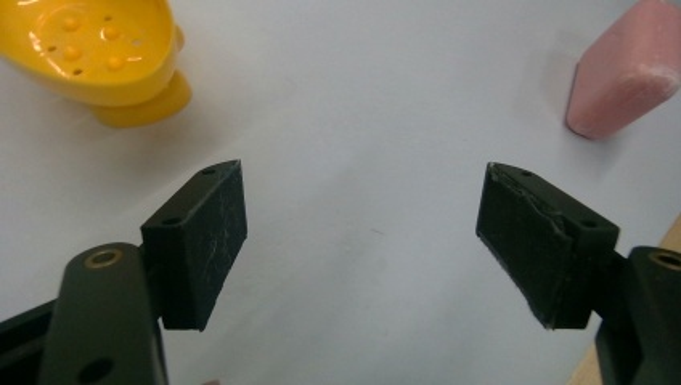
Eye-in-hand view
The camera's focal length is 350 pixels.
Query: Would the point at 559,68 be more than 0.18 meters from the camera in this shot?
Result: yes
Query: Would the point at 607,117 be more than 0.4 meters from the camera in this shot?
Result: no
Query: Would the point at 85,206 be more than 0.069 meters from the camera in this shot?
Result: yes
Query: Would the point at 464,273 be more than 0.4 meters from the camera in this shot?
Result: no
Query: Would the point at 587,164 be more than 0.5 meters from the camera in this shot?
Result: no
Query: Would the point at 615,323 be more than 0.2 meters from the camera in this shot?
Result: no
